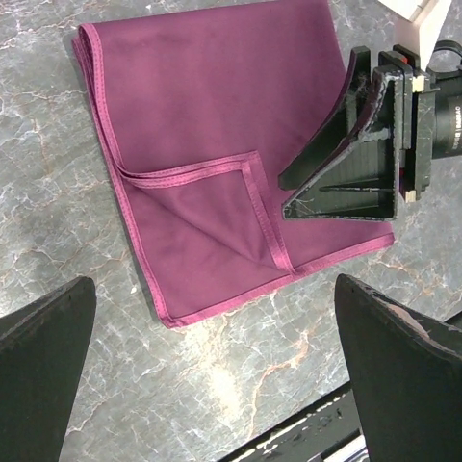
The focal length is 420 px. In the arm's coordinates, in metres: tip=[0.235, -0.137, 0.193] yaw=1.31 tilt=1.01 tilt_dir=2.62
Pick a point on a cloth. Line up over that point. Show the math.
Cloth: at (213, 81)
Spot straight below the gripper: (126, 273)
Error right in the image ≈ 0.072 m
Error up in the image ≈ 0.162 m
Image right, in the arm's axes = (cos(yaw), sin(yaw)) = (cos(1.31), sin(1.31)) = (0.258, 0.966)
Image up, in the arm's axes = (-sin(yaw), cos(yaw)) = (-0.966, 0.258)
Move = error right · image right + error up · image up = 0.072 · (0.258, 0.966) + 0.162 · (-0.966, 0.258) = (-0.138, 0.111) m
Goal = tip + move = (0.235, -0.137) + (-0.138, 0.111) = (0.097, -0.026) m
Length of the move = √((-0.138)² + 0.111²) = 0.177 m
Lined up already (within 0.02 m)? 0.177 ≥ 0.02, so no
